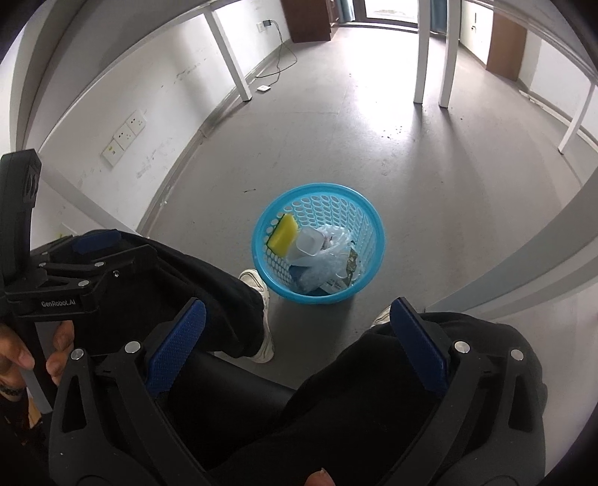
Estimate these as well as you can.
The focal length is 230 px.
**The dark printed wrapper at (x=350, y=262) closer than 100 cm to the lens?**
Yes.

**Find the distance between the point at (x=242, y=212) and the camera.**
About 83.9 cm.

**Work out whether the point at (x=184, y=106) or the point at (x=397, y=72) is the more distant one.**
The point at (x=397, y=72).

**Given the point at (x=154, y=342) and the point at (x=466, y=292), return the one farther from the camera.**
The point at (x=466, y=292).

